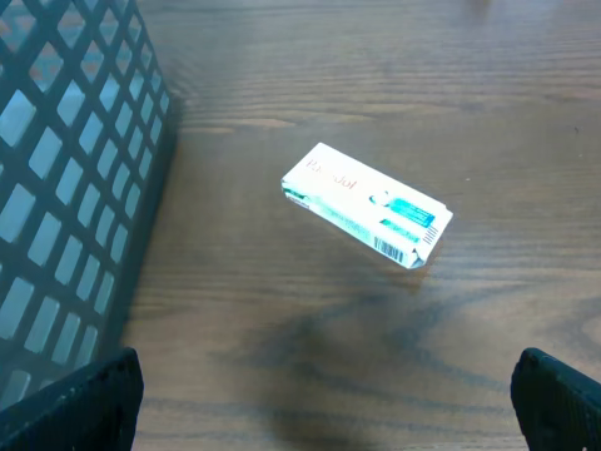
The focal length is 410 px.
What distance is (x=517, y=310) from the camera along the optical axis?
0.28 meters

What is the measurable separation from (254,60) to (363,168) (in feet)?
0.72

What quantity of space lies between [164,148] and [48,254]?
173 mm

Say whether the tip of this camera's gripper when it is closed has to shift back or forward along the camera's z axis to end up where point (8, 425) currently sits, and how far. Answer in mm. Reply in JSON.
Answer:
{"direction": "back", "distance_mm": 33}

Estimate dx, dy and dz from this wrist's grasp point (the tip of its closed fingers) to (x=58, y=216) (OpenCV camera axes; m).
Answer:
(-0.132, -0.039, 0.126)

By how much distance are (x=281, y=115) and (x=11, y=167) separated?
0.26 meters

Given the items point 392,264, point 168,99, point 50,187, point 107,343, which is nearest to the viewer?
point 50,187

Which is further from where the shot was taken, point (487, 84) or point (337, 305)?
point (487, 84)

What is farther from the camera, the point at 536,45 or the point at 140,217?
the point at 536,45

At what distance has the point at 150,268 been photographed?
0.34m

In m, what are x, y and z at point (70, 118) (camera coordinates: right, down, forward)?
(-0.125, -0.058, 0.229)

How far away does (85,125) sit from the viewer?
242 millimetres

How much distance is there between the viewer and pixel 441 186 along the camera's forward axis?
13.32 inches

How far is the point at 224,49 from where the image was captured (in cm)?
48.1

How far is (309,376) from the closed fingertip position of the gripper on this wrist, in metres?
0.19

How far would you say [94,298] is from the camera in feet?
0.84

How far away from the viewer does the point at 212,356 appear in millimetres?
290

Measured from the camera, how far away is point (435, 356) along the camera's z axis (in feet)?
0.88

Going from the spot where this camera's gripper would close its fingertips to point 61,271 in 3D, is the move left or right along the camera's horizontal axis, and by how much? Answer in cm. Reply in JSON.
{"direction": "left", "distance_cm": 13.3}

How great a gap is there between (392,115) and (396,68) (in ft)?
0.23

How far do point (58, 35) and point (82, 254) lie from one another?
118 millimetres

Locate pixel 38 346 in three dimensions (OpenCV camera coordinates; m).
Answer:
(-0.128, 0.059, 0.207)

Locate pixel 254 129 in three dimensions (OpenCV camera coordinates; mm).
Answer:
(-44, -94, 402)

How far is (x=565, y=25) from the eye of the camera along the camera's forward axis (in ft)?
1.39

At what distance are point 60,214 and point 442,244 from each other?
25.3 centimetres

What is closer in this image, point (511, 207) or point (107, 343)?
point (107, 343)

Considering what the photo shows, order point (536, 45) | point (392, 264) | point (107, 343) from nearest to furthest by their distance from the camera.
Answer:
point (107, 343) → point (392, 264) → point (536, 45)
